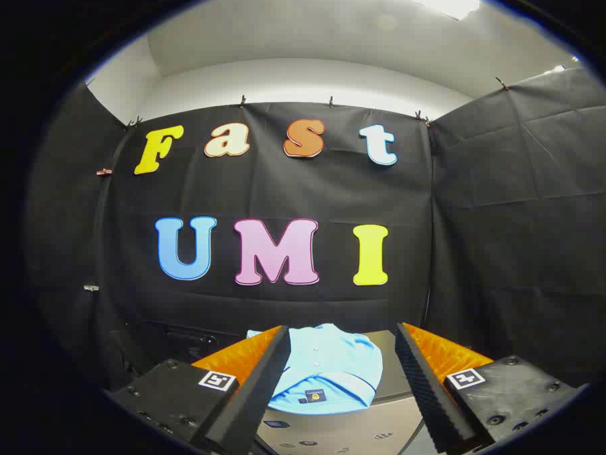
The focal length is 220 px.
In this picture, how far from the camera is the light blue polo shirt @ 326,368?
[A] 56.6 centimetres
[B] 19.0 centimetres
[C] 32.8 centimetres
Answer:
C
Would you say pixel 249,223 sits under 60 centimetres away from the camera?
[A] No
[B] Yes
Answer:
A
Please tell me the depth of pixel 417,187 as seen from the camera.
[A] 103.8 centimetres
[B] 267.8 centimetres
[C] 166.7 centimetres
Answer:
A
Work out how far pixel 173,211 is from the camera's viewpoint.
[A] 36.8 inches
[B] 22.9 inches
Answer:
A
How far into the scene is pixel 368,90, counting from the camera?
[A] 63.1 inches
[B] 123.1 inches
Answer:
A
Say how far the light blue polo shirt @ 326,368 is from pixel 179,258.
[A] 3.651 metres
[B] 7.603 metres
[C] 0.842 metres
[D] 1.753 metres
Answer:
C
